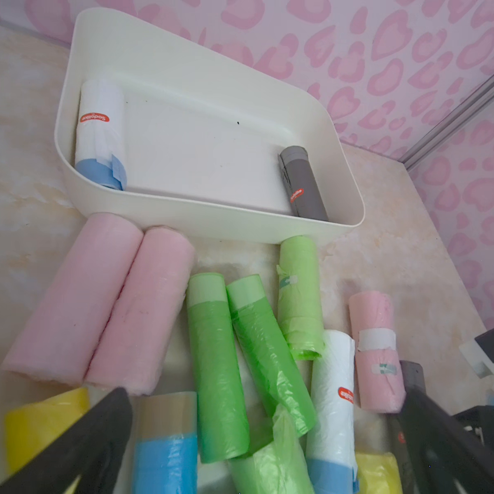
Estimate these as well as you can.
Prompt: What's the horizontal offset of the cream-white storage box at 221,222 from the tool tip in this view? (in centimeters) Format: JSON Count left as positive.
Response: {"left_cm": 4.7}

Prompt: Report the distance the cream-white storage box at 221,222 lies ahead of the fingertips along the gripper's heading. (in centimeters) Format: JSON
Response: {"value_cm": 21.2}

